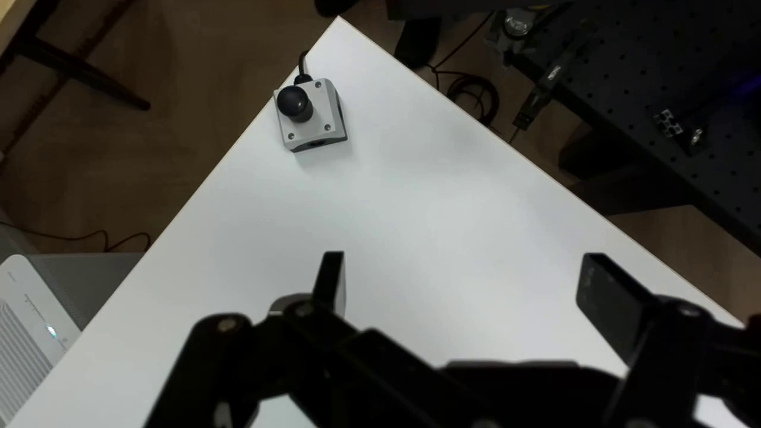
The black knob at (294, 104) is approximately 0.047 m in width.
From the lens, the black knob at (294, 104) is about 0.518 m away.
